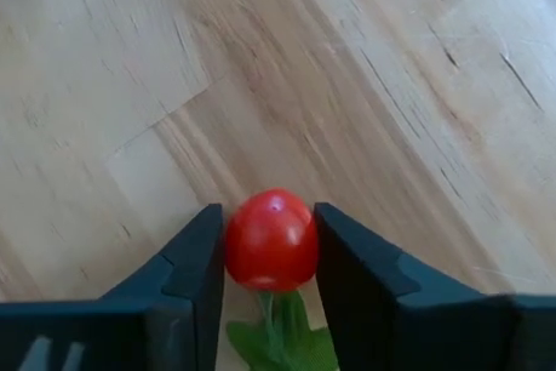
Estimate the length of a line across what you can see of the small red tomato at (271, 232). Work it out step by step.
Real size ≈ 2.5 cm
Edges: (271, 189), (271, 290)
Size in the image = 290 − 189 = 101 px
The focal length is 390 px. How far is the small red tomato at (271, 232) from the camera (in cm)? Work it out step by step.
Depth = focal length × real size ÷ size in the image = 390 × 2.5 ÷ 101 = 9.7 cm
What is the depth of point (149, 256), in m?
0.112
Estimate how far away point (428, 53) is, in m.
0.115
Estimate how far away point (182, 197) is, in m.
0.113
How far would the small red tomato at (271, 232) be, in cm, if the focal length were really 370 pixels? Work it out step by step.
Depth = focal length × real size ÷ size in the image = 370 × 2.5 ÷ 101 = 9.2 cm
